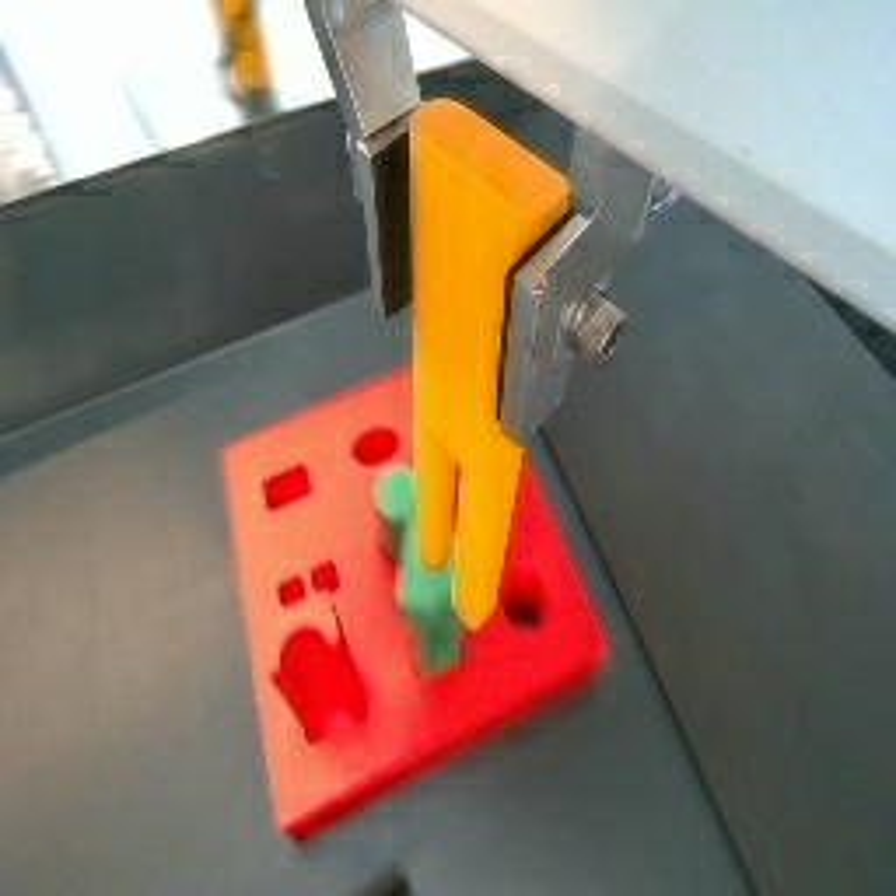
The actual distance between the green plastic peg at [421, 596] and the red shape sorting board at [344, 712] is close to 11.2 cm.
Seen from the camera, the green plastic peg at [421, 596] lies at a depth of 28.3 cm.
